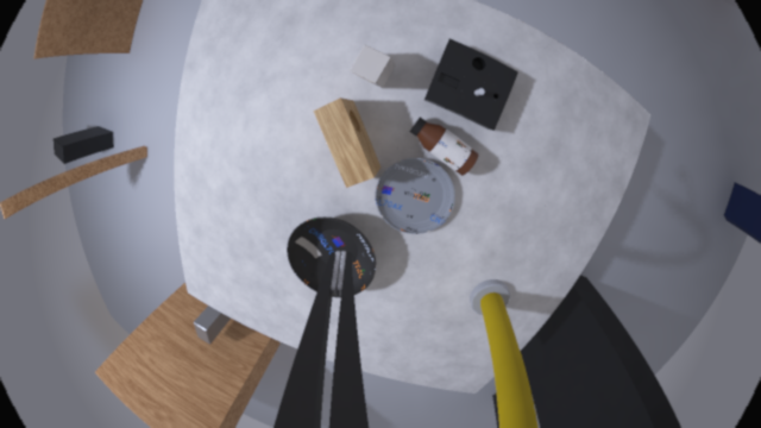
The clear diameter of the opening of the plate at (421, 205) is 13.5 centimetres.
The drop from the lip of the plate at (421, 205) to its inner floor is 1.2 centimetres.
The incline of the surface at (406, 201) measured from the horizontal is 0°.
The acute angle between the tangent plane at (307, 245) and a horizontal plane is 35°.
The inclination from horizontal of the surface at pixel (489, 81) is 0°.
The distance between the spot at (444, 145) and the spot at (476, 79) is 11.7 centimetres.
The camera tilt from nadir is 23°.
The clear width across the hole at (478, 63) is 2.2 centimetres.
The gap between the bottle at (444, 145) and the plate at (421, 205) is 1.1 centimetres.
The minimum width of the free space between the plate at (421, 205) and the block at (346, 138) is 0.8 centimetres.
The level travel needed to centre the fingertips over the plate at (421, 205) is 8.6 centimetres.
